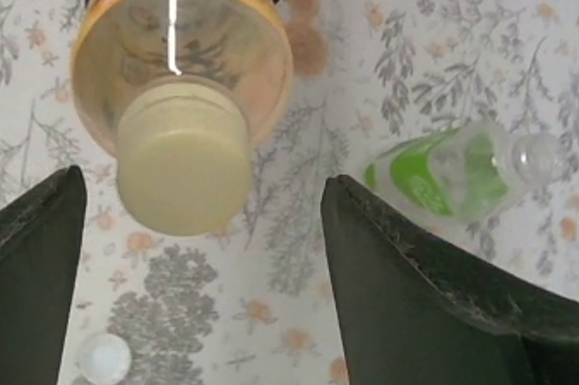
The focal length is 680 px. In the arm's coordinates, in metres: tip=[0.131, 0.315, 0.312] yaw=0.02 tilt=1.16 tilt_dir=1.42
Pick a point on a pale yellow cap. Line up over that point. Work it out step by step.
Pale yellow cap: pixel (184, 170)
Going straight down, the gripper lands at: (201, 189)
Gap right in the picture: about -0.006 m
Gap up in the picture: about 0.003 m
Picture right, in the arm's axes = (cos(yaw), sin(yaw)) = (cos(0.02), sin(0.02)) = (1.000, 0.020)
Picture up, in the arm's axes = (-sin(yaw), cos(yaw)) = (-0.020, 1.000)
Move = gap right * picture right + gap up * picture up = -0.006 * (1.000, 0.020) + 0.003 * (-0.020, 1.000) = (-0.006, 0.003) m
Goal = tip + move = (0.131, 0.315) + (-0.006, 0.003) = (0.125, 0.318) m
Length of the move = sqrt((-0.006)^2 + 0.003^2) = 0.007 m
Lined up before moving (within 0.02 m)? 0.007 < 0.02, so yes
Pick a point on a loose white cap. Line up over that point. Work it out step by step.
Loose white cap: pixel (107, 361)
Going straight down, the gripper lands at: (201, 189)
Gap right in the picture: about 0.051 m (as if seen from straight overhead; perspective puts the point's pixel left of the landing spot)
Gap up in the picture: about -0.069 m
Picture right, in the arm's axes = (cos(yaw), sin(yaw)) = (cos(0.02), sin(0.02)) = (1.000, 0.020)
Picture up, in the arm's axes = (-sin(yaw), cos(yaw)) = (-0.020, 1.000)
Move = gap right * picture right + gap up * picture up = 0.051 * (1.000, 0.020) + (-0.069) * (-0.020, 1.000) = (0.052, -0.068) m
Goal = tip + move = (0.131, 0.315) + (0.052, -0.068) = (0.183, 0.247) m
Length of the move = sqrt(0.052^2 + (-0.068)^2) = 0.086 m
Lined up before moving (within 0.02 m)? 0.086 >= 0.02, so no
